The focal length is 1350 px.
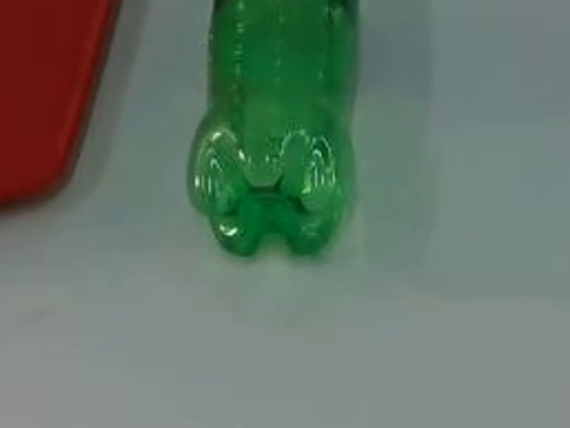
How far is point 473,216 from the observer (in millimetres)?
519

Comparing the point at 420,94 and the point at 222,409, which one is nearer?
the point at 222,409

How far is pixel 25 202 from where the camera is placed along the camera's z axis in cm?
53.9

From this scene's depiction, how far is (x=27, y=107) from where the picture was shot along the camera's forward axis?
0.572m

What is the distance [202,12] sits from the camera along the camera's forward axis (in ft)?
2.012

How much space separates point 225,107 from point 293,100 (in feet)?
0.088

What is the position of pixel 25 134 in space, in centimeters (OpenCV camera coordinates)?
(-10.7, -3.3, 56.1)

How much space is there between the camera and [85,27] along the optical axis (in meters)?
0.605

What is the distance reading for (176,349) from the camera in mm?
485

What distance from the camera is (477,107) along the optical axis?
56.1 cm

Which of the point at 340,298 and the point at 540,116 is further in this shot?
the point at 540,116

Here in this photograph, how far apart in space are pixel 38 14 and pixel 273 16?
143 mm

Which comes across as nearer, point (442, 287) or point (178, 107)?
point (442, 287)

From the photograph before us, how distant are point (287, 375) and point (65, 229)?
0.115m

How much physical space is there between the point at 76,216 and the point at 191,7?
132mm

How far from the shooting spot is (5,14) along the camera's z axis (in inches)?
24.24

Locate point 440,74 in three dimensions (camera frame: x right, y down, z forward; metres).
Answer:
(0.066, -0.059, 0.576)

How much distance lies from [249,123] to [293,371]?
0.091 meters

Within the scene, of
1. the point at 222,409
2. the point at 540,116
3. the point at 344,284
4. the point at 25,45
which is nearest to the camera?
the point at 222,409

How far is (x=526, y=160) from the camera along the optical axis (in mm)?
537

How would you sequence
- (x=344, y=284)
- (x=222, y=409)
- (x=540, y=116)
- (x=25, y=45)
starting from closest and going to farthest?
(x=222, y=409), (x=344, y=284), (x=540, y=116), (x=25, y=45)

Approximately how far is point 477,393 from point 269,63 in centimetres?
14.5

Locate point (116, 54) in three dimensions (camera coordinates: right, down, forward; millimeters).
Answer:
(-74, -70, 598)
